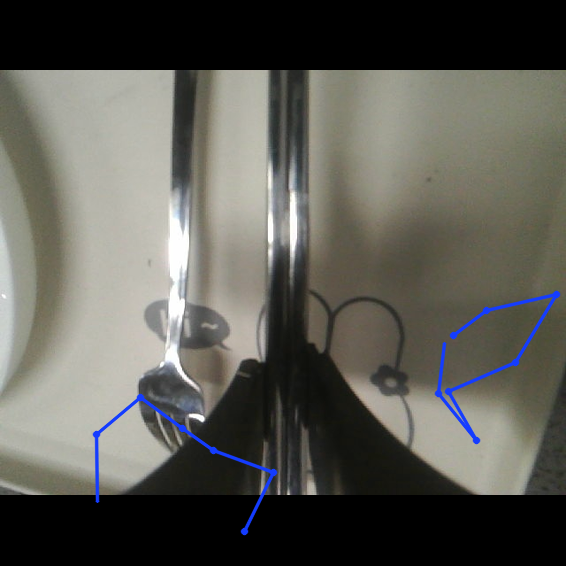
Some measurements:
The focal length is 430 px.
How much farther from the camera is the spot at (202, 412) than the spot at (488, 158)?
3.1 cm.
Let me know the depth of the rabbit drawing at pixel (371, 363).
14.0 cm.
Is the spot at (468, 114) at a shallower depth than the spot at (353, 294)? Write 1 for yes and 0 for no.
1
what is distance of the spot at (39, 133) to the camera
14.4 cm.
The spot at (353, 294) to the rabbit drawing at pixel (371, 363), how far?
2.4 cm.
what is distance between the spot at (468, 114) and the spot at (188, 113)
7.8 cm.
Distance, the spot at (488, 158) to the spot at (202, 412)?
11.6 cm.
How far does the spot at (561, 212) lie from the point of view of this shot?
11.5 cm.
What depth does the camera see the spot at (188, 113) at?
13.0 cm.
